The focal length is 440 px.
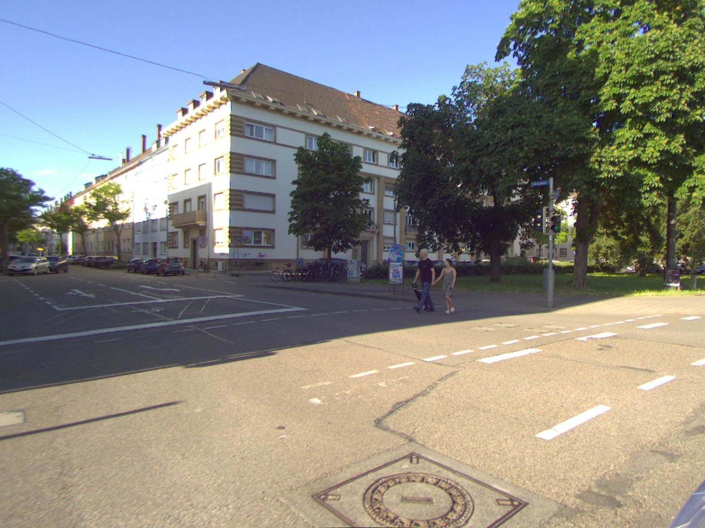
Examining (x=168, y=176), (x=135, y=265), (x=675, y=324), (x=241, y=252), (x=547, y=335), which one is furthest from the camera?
(x=168, y=176)

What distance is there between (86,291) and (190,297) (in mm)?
6708

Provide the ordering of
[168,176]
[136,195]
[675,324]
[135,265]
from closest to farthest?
[675,324]
[135,265]
[168,176]
[136,195]

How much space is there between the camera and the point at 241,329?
9.38 meters

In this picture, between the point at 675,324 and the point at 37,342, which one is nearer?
the point at 37,342

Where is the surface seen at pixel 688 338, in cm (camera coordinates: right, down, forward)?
(638, 135, 807)

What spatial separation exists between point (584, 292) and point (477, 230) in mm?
10163

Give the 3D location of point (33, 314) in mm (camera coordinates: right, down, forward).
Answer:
(-8925, 1372, 12642)

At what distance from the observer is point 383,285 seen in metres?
21.3

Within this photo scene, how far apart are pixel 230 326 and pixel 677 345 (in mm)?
8654

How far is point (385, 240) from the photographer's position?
50916 mm

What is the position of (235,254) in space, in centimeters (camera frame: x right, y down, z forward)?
(-1011, -75, 3845)

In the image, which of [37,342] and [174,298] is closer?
[37,342]

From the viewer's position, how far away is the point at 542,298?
1536 centimetres

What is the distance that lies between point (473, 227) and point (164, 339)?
21076mm

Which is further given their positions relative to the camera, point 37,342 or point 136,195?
point 136,195

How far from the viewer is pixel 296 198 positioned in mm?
29038

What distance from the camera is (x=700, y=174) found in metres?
15.9

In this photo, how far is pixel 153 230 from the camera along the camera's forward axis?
177 ft

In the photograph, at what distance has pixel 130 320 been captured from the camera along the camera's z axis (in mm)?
10836

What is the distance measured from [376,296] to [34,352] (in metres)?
11.9

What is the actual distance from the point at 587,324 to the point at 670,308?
5.85 metres

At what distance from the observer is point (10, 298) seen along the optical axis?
17.1 m
